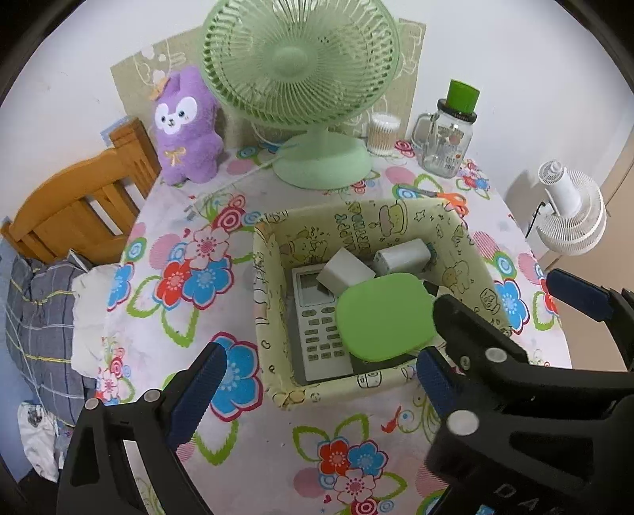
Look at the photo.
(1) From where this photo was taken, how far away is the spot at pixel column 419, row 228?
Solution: Maybe 24.6 centimeters.
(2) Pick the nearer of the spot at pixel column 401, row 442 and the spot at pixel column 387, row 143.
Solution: The spot at pixel column 401, row 442 is closer.
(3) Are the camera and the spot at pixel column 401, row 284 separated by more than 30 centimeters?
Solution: No
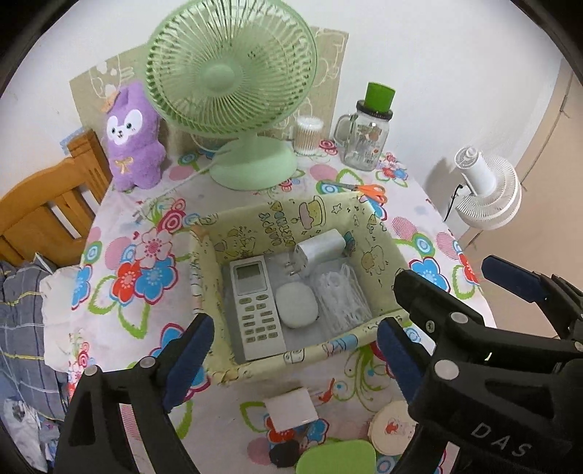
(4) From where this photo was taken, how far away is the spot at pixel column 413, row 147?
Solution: Maybe 57.5 centimeters.
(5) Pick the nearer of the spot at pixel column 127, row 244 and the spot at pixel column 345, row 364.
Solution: The spot at pixel column 345, row 364 is closer.
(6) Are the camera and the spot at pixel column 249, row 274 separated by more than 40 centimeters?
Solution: No
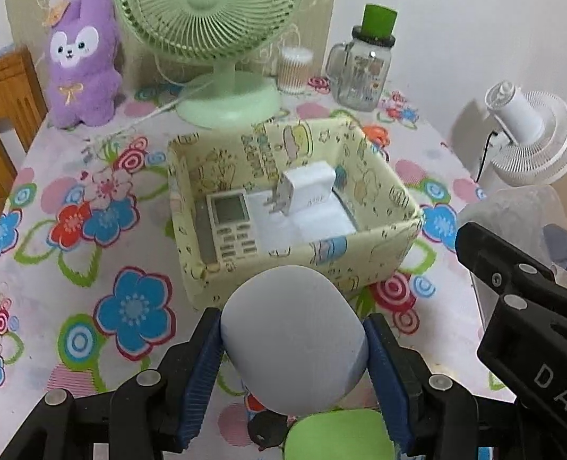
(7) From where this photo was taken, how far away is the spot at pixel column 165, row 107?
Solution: Maybe 48.0 centimeters.
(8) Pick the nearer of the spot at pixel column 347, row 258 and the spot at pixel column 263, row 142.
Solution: The spot at pixel column 347, row 258 is closer.
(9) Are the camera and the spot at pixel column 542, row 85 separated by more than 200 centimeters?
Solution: No
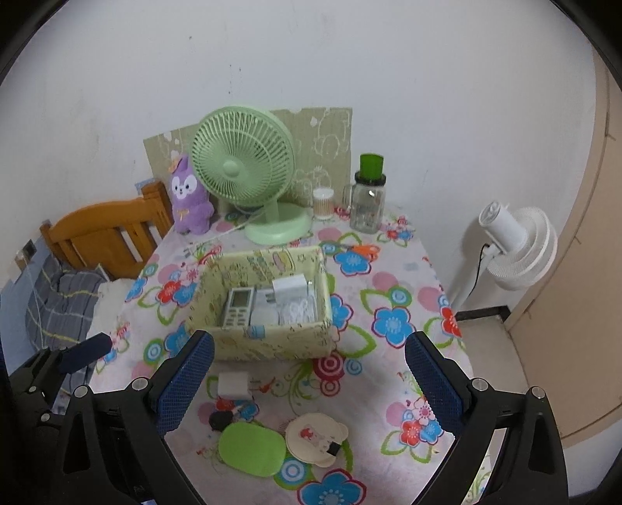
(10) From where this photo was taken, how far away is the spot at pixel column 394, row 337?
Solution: Maybe 36.4 centimeters.
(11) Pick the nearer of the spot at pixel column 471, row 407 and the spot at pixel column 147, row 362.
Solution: The spot at pixel column 471, row 407 is closer.
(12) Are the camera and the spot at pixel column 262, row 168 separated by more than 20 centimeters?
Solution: Yes
